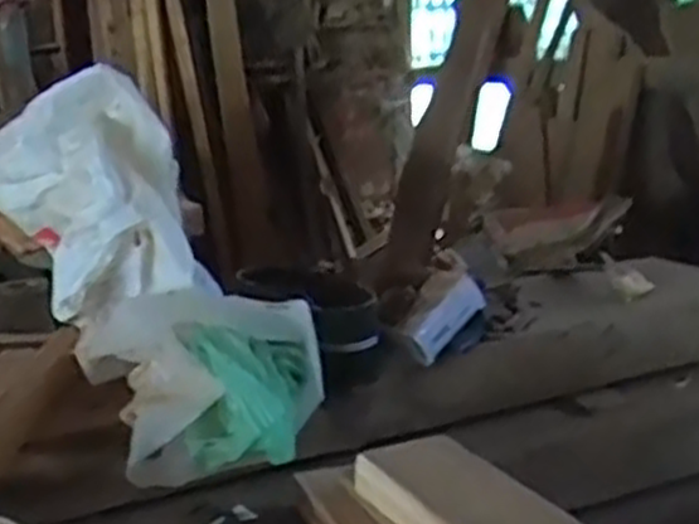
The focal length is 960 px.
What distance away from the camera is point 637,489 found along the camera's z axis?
1.401 m

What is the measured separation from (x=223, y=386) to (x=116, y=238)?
199 mm

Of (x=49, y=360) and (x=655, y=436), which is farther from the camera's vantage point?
(x=655, y=436)

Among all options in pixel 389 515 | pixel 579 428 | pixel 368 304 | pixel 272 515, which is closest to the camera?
pixel 389 515

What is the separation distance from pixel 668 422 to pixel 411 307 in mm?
458

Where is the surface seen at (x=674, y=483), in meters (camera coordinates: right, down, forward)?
(0.486, 0.330, 1.439)

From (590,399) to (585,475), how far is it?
126mm

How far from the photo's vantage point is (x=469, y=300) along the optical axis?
119.9cm

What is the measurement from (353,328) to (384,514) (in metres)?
0.375

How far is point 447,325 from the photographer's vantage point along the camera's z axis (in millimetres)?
1186

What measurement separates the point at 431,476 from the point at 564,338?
0.596 m

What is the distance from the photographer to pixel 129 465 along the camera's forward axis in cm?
93.7

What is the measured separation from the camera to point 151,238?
1.030 metres

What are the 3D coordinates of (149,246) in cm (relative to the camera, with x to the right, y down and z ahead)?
(-21.7, -1.7, 103.3)

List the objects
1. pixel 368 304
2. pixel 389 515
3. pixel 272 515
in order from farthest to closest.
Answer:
pixel 368 304, pixel 272 515, pixel 389 515

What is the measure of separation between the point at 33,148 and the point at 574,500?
2.959ft

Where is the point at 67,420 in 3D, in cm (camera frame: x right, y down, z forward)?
(-31.0, 17.4, 104.7)

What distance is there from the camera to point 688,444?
4.588 ft

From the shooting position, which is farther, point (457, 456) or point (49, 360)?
point (49, 360)

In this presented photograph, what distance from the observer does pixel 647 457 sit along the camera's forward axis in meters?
1.398

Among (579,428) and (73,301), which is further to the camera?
(579,428)

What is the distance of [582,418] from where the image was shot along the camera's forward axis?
53.42 inches

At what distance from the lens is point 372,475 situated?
2.789ft
